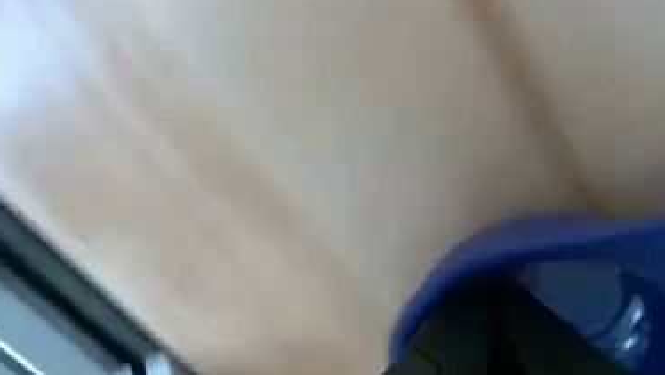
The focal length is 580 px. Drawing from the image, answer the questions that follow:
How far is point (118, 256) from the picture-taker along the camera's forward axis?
123mm

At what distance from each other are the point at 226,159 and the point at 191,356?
0.174 ft

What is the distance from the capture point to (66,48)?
0.332 ft

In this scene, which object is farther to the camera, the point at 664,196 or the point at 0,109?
the point at 0,109

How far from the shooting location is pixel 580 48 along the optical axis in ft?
0.256

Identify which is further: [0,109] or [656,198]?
[0,109]

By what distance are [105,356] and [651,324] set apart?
116mm

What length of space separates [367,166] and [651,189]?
0.046m

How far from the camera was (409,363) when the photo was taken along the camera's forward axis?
0.225ft

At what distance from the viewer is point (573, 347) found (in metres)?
0.070

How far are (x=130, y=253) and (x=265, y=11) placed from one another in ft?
0.194

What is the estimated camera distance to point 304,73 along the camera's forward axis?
0.301ft

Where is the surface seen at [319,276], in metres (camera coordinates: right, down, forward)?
(-0.002, 0.017, 0.112)

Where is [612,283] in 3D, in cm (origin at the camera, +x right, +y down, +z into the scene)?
(5.0, 1.7, 9.6)

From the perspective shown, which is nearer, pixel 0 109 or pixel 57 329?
pixel 0 109

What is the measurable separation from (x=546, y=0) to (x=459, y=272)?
0.152 ft

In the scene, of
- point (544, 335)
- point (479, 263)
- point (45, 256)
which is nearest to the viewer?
point (544, 335)

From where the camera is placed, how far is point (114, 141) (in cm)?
10.8

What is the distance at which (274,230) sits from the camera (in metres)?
0.109

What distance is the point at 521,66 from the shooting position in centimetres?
8.2

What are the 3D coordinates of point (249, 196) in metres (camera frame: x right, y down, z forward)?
(-0.014, 0.002, 0.106)

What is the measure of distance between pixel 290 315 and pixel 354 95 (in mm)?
50

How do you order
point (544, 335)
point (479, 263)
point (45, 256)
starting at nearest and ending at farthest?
point (544, 335)
point (479, 263)
point (45, 256)
